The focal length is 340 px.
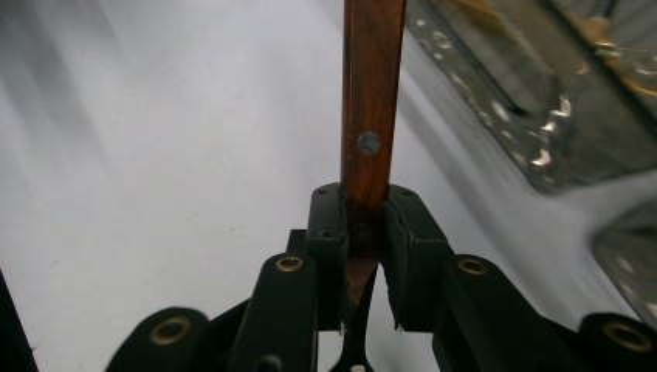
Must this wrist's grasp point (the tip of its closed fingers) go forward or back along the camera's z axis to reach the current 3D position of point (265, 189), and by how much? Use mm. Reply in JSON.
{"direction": "forward", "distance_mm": 61}

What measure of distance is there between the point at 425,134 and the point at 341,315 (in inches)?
4.45

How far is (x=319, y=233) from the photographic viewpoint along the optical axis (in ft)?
0.25

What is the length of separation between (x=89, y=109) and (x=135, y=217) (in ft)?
0.25

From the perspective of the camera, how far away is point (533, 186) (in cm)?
15.1

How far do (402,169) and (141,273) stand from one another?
146 millimetres

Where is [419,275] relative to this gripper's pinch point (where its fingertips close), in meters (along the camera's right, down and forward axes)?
(0.011, 0.013, -0.039)

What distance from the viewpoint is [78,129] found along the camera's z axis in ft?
0.65

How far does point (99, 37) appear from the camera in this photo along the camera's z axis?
0.681 feet

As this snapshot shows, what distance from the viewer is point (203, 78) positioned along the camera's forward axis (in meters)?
0.19

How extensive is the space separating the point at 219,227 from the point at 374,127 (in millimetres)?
119

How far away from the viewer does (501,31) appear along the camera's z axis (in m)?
0.17

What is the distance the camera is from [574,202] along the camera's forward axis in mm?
149

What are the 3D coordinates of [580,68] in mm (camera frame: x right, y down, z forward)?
(68, -32, 91)

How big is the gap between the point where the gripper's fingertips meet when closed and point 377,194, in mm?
24

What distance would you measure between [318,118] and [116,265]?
13.4 cm

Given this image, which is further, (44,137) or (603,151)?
(44,137)

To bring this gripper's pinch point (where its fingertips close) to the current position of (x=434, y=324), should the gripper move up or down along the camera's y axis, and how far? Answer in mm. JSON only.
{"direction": "down", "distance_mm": 24}

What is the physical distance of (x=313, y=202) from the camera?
0.09 meters

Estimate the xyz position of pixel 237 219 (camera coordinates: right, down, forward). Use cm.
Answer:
(-4.6, 1.7, 17.3)

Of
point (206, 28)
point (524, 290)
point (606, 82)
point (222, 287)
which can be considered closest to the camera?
point (606, 82)

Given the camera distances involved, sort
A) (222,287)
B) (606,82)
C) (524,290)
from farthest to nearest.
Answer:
(222,287)
(524,290)
(606,82)

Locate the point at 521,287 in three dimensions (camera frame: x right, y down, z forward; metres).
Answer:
(0.085, 0.045, 0.147)

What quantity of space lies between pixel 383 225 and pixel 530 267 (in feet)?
0.32

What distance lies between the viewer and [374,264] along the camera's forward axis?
0.09 meters

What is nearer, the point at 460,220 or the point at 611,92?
the point at 611,92
